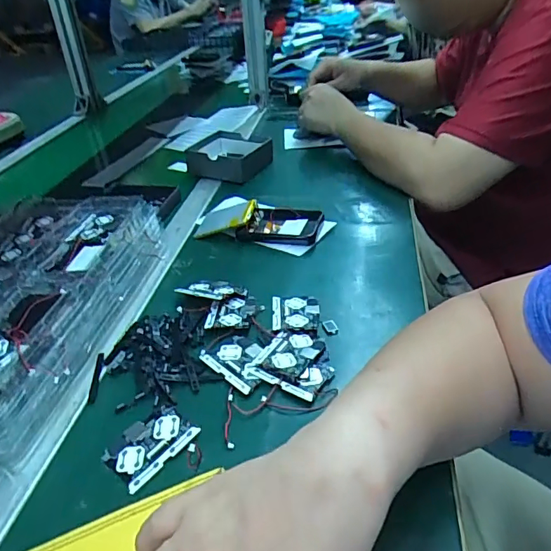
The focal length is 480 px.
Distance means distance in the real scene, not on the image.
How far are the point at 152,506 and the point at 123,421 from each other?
0.277 feet

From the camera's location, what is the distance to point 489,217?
2.473 feet

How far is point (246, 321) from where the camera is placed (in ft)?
1.584

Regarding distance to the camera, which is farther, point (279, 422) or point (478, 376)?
point (279, 422)

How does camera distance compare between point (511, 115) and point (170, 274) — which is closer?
point (170, 274)

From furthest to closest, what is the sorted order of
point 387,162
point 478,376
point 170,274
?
point 387,162 > point 170,274 > point 478,376

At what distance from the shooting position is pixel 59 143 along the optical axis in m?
1.242

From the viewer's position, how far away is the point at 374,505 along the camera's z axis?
0.229 m

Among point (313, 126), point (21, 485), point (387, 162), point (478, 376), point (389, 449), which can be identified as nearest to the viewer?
point (389, 449)

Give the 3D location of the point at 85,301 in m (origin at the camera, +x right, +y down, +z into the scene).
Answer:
(-0.182, 0.025, 0.462)

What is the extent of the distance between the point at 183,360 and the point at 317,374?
12.3 centimetres

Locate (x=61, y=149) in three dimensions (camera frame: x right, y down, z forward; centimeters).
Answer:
(-55.6, -32.8, 125.6)

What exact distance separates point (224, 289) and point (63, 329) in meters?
0.167

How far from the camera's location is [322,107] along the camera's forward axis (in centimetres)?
87.6

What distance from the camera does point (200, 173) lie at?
0.829 meters

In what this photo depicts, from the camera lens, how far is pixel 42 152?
4.099 feet

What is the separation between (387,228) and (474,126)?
18.8cm

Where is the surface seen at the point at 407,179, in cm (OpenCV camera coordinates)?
(19.3, -14.0, 70.6)

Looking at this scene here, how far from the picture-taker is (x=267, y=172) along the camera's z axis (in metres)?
0.821

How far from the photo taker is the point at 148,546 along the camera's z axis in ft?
0.854

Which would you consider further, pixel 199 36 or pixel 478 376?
pixel 199 36

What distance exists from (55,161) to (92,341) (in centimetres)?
97.8

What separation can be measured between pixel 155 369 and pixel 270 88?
100.3cm
